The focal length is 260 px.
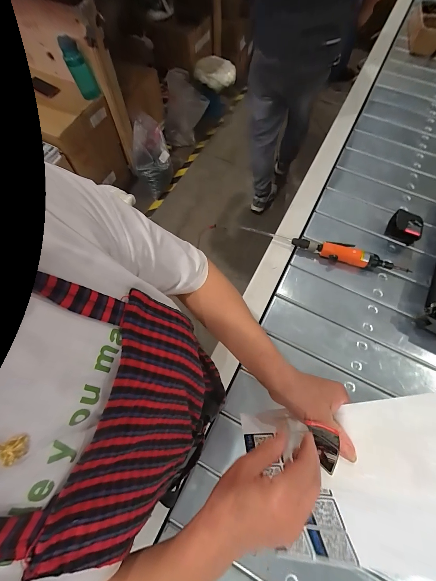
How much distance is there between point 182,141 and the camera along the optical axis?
1908mm

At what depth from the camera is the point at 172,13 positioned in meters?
1.77

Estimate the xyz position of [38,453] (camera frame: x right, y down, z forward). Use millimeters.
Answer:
(-112, 102, 160)

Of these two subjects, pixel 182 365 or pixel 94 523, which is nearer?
pixel 94 523

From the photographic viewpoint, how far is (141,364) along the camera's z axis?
206 mm

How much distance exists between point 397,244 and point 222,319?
0.65 m

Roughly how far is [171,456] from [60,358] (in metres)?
0.17

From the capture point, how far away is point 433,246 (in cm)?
77.4

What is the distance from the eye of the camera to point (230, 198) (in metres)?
1.86

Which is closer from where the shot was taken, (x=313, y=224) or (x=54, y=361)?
(x=54, y=361)

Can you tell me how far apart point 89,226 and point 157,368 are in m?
0.13

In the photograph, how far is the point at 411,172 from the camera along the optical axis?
0.83 metres

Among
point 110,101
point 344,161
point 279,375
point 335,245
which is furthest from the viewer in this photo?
point 110,101

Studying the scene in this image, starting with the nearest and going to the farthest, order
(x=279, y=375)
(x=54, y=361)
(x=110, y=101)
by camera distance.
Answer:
(x=54, y=361), (x=279, y=375), (x=110, y=101)

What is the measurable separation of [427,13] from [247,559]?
6.782ft

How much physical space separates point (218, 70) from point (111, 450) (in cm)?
229.7

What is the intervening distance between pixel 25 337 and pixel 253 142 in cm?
152.4

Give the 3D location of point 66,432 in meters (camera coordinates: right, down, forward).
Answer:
(-0.103, 0.096, 0.174)

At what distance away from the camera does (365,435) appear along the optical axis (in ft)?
0.91

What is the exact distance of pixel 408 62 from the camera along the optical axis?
3.831 ft

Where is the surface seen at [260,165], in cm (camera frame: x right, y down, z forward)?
(24.5, -71.6, 147.7)

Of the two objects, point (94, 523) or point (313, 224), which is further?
point (313, 224)

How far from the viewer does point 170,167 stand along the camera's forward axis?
166.6 centimetres
